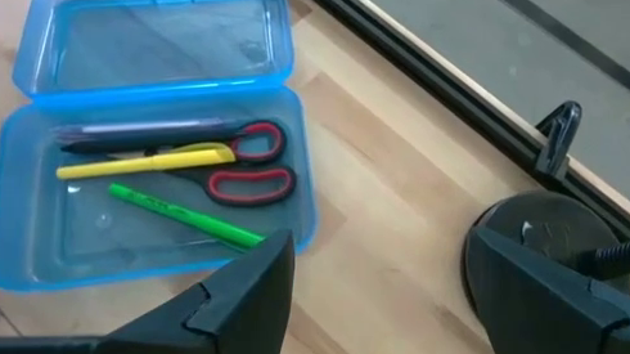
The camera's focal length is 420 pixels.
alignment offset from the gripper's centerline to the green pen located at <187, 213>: Left: 13.7 centimetres, down: 7.9 centimetres
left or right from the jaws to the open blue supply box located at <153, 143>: Left
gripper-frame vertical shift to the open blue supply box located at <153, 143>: Down: 3.5 centimetres
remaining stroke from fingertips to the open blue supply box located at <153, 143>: 23.1 centimetres
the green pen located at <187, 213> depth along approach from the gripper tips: 19.3 centimetres
